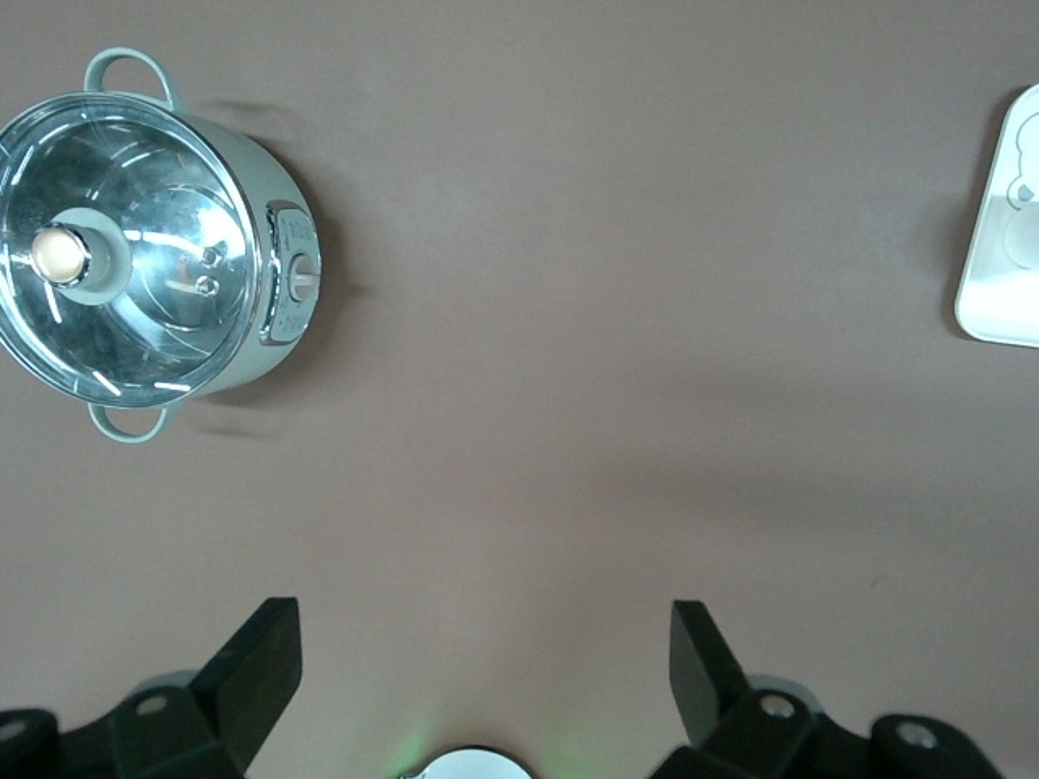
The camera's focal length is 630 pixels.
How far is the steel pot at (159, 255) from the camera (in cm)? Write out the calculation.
Physical size: about 25.6 cm
Edge pixels: (34, 374), (236, 133)
Apparent size = sqrt((236 - 34)^2 + (374 - 133)^2) = 314 px
Distance from the camera = focal length * physical size / apparent size = 630 * 25.6 / 314 = 51.4 cm
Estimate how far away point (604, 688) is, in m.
0.67
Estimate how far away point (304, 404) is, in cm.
63.9
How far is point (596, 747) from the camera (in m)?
0.69
